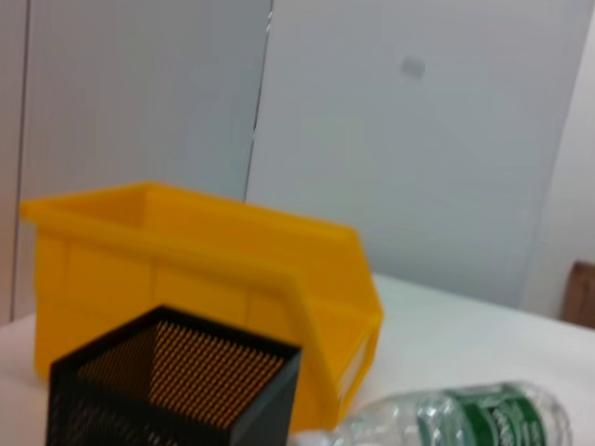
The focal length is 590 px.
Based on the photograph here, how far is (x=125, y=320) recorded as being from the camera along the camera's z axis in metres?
0.386

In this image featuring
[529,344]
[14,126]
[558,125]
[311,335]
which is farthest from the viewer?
[558,125]

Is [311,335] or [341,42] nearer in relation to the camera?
[311,335]

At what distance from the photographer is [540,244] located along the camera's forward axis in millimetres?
2502

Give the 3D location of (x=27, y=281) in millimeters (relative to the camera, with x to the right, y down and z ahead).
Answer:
(-220, 48, 484)

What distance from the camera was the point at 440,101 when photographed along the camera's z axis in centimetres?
77.3

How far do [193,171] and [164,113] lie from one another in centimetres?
9.7

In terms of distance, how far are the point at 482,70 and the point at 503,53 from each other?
3.2cm

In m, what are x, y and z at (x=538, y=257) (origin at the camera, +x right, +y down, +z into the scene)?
(1.024, 0.146, 2.525)

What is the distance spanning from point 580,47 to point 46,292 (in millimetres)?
664

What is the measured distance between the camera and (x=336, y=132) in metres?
0.806

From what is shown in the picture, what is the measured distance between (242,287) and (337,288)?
0.141 meters

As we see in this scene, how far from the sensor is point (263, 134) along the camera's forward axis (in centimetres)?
82.4

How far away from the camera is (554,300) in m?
2.542

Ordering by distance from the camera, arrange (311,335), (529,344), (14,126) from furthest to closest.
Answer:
(529,344) → (14,126) → (311,335)

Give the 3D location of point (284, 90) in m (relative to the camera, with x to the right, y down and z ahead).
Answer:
(-0.018, -0.182, 0.808)

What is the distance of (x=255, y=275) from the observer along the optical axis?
34.4cm

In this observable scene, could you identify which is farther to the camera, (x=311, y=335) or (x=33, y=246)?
(x=33, y=246)

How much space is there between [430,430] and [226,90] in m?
0.515

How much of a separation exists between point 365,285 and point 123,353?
237 millimetres

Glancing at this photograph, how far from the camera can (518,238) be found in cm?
78.0

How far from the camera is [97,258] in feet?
1.256

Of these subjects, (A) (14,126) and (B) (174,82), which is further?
(B) (174,82)
